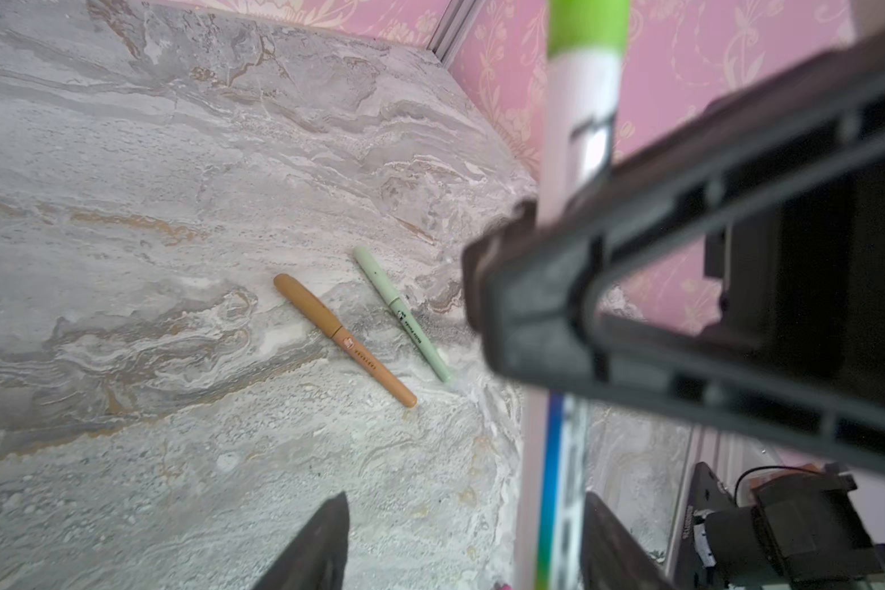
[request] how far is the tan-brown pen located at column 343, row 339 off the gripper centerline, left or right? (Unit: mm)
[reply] 90 millimetres to the left
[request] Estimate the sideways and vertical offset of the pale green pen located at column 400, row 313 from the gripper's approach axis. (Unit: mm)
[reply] 55 millimetres to the left, 75 millimetres down
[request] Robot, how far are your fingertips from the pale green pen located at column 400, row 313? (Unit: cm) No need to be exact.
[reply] approx. 25 centimetres
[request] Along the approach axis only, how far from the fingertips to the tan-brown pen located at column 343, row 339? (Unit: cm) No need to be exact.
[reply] approx. 18 centimetres
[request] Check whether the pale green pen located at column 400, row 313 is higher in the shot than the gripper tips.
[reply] yes
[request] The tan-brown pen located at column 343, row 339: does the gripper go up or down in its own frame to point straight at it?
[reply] down
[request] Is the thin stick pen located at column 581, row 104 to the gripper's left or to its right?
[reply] right
